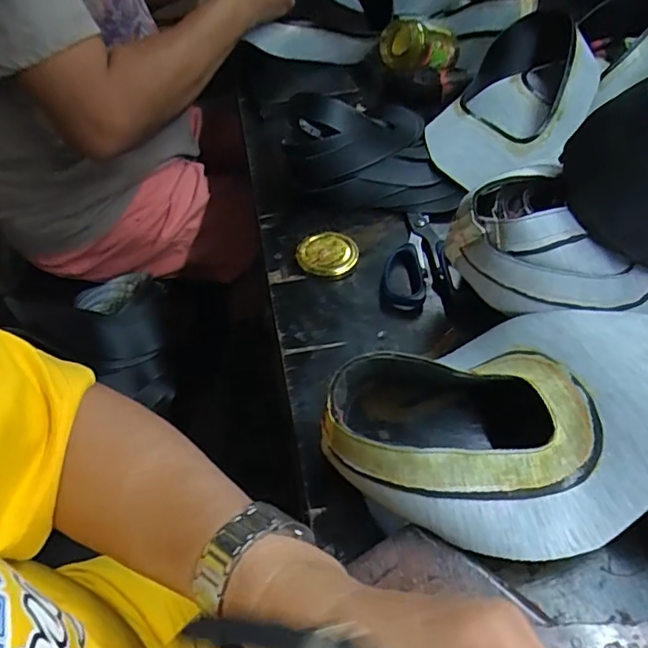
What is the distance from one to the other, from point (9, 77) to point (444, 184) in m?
0.45

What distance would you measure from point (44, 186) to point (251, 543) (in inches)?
23.31

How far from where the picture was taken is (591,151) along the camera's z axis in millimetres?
362

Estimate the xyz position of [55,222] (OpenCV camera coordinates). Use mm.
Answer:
(-346, -130, 681)

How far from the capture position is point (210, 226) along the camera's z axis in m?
0.76

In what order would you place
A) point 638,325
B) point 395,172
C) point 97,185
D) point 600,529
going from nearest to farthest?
point 600,529 < point 638,325 < point 395,172 < point 97,185

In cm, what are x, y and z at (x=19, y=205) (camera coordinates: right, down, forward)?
(-39.5, -15.3, 68.6)

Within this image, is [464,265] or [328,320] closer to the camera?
[464,265]

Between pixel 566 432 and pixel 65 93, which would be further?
pixel 65 93

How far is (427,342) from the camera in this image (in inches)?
16.88

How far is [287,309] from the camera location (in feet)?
1.50

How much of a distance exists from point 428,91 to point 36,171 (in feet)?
1.55

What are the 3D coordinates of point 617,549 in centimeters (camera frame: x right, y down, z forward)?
(17.9, 13.7, 32.2)

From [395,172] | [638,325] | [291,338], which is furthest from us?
[395,172]

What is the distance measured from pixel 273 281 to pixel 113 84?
0.26m

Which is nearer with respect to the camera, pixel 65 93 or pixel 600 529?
pixel 600 529

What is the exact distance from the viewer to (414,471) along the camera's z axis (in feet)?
0.94

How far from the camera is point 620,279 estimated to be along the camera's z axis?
379mm

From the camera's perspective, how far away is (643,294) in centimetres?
38.7

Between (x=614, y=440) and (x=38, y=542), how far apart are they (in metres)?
0.33

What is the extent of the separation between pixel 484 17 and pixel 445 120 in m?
0.23

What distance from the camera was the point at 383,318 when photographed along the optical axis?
44.7 cm

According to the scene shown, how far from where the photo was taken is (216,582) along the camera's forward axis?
8.30 inches
